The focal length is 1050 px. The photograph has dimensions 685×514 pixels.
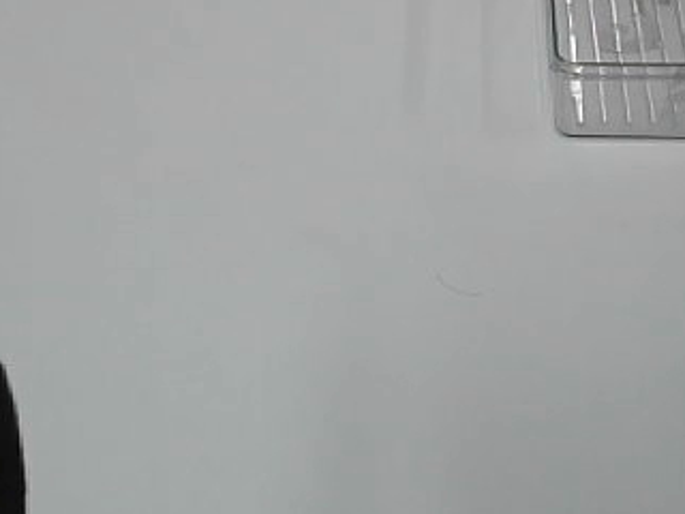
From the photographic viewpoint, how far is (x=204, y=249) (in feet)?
1.460

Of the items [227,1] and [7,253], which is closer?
[7,253]

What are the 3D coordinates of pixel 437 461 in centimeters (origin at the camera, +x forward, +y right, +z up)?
(38.4, 3.4, -7.2)

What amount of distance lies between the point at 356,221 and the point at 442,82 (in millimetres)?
90

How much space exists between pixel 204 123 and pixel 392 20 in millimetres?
110

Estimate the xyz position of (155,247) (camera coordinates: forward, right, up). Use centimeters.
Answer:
(44.7, -7.7, 0.5)

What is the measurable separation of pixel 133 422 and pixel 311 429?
0.212ft

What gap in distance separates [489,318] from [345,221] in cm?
7.6

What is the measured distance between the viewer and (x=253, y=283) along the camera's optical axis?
434mm

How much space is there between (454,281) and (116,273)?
0.137m

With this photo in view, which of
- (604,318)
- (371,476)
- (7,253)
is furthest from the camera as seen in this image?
(7,253)

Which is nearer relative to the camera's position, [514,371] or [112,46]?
[514,371]

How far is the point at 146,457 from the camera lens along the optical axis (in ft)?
1.291

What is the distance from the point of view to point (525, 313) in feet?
1.365

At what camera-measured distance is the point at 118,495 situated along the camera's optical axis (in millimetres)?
386

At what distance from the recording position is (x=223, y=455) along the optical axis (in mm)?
392

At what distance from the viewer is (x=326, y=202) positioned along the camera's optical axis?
45.5 cm

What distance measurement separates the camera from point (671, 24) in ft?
1.664

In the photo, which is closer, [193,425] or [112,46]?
[193,425]

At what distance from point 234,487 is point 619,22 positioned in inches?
11.47

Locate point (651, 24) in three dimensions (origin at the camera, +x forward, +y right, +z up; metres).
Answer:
(0.508, 0.154, 0.115)

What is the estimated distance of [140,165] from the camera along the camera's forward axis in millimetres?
473

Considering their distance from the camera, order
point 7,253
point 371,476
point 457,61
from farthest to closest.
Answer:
1. point 457,61
2. point 7,253
3. point 371,476
